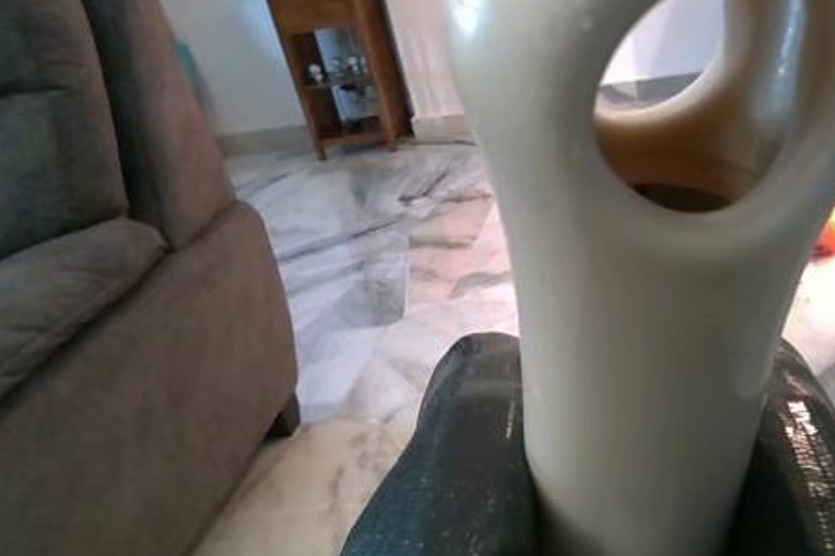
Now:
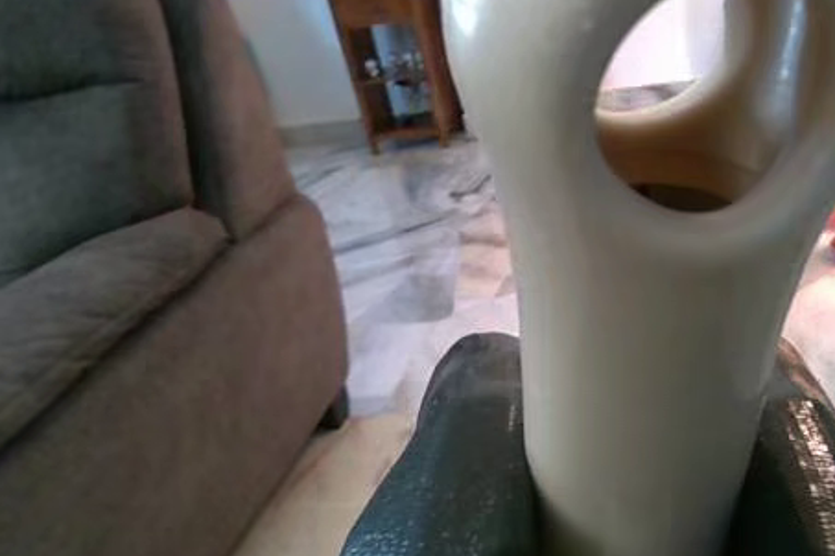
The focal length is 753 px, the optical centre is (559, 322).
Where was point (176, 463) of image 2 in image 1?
[117, 477]
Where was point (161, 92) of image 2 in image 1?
[89, 100]
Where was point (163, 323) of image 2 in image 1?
[99, 335]
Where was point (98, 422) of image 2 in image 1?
[32, 438]
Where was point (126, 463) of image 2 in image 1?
[63, 479]
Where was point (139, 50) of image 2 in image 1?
[64, 57]
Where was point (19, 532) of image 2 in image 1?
out of view
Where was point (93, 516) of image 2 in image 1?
[29, 535]
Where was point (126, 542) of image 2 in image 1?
out of view
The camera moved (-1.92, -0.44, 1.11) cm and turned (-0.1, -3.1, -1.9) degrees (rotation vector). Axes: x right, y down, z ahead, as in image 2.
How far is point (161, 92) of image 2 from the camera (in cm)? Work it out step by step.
Same point in image 1: (89, 100)
Lens distortion: small
Without the rotation = (89, 100) rotated by (0.1, 3.1, 1.9) degrees = (151, 91)
Disparity in x = 151 - 161 = -10 px
Pixels from centre = 151 - 559 = -408 px
Depth = (focal length * move right - pixels from centre * move ahead) / disparity = (753 * (-1.92) - (-408) * 1.11) / (-10) = (-1445.76 - (-452.88)) / (-10) = -992.88 / (-10) = 99.3 cm
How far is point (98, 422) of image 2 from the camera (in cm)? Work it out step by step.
Same point in image 1: (32, 438)
Lens distortion: small
Without the rotation = (32, 438) rotated by (0.1, 3.1, 1.9) degrees = (87, 416)
Disparity in x = 87 - 98 = -11 px
Pixels from centre = 87 - 559 = -472 px
Depth = (focal length * move right - pixels from centre * move ahead) / disparity = (753 * (-1.92) - (-472) * 1.11) / (-11) = (-1445.76 - (-523.92)) / (-11) = -921.84 / (-11) = 83.8 cm
